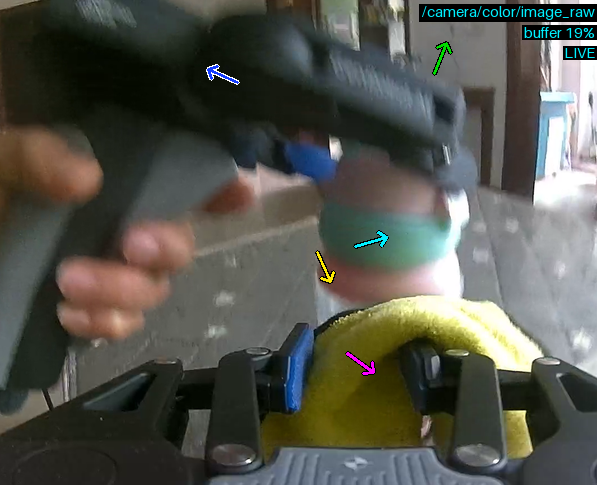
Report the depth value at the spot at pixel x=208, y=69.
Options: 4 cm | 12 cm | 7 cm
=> 12 cm
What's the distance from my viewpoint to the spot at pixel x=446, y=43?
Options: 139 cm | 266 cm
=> 266 cm
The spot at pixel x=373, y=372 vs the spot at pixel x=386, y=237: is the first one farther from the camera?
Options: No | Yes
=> No
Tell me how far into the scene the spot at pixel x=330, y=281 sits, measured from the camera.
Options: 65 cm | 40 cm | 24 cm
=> 24 cm
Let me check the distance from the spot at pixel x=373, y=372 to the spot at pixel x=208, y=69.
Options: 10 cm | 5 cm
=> 10 cm
